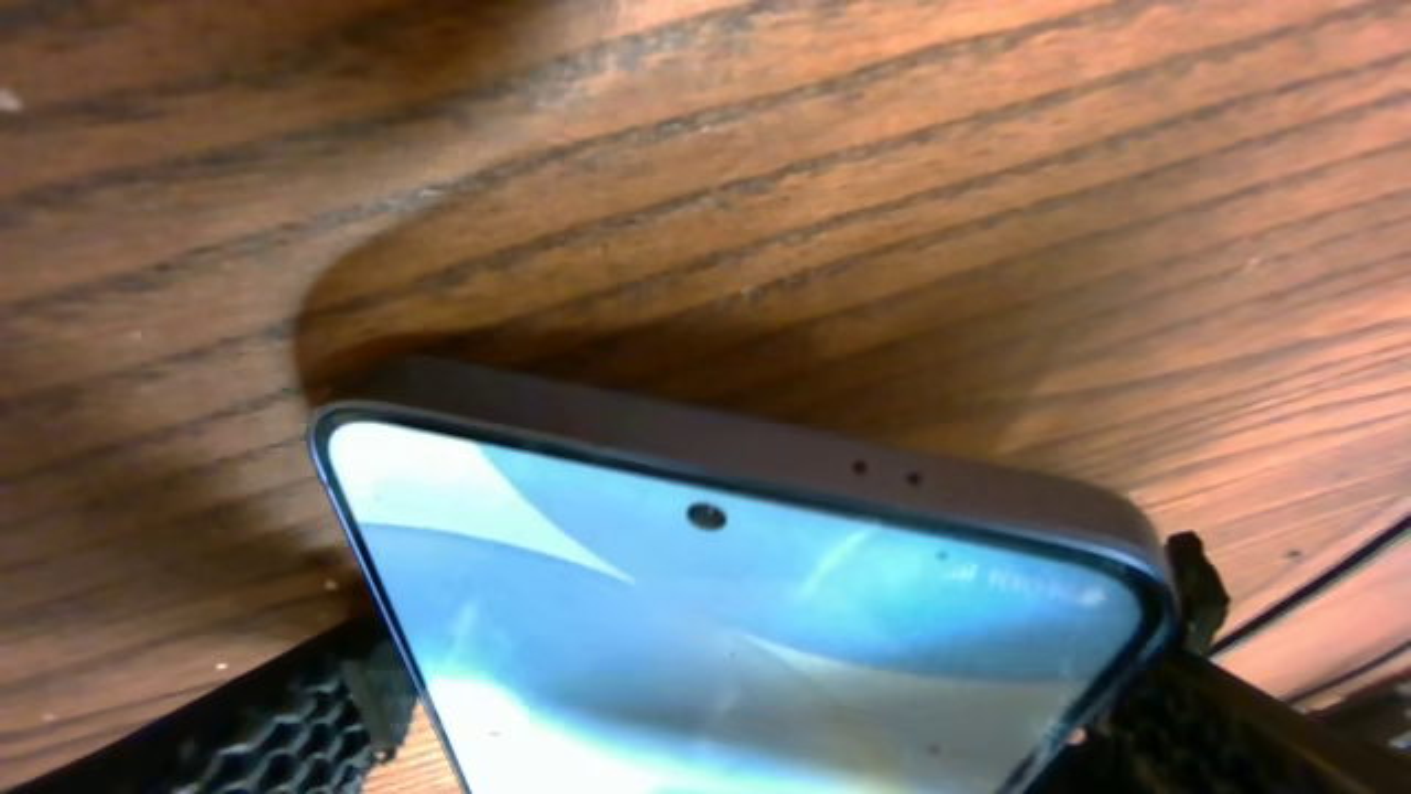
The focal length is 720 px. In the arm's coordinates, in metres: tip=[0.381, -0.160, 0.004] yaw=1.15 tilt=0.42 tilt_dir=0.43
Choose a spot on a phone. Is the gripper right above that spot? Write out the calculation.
Phone: pixel (717, 603)
Where the gripper would land: (701, 652)
Offset right in the picture ≈ 0.000 m
Offset up in the picture ≈ 0.022 m
Picture right, in the arm's axes = (cos(yaw), sin(yaw)) = (cos(1.15), sin(1.15)) = (0.408, 0.913)
Picture up, in the arm's axes = (-sin(yaw), cos(yaw)) = (-0.913, 0.408)
Move = offset right × picture right + offset up × picture up = 0.000 × (0.408, 0.913) + 0.022 × (-0.913, 0.408) = (-0.020, 0.009) m
Target = tip + move = (0.381, -0.160) + (-0.020, 0.009) = (0.361, -0.151) m
Distance to move = √((-0.020)² + 0.009²) = 0.022 m
Lined up (within 0.02 m)? 0.022 ≥ 0.02, so no
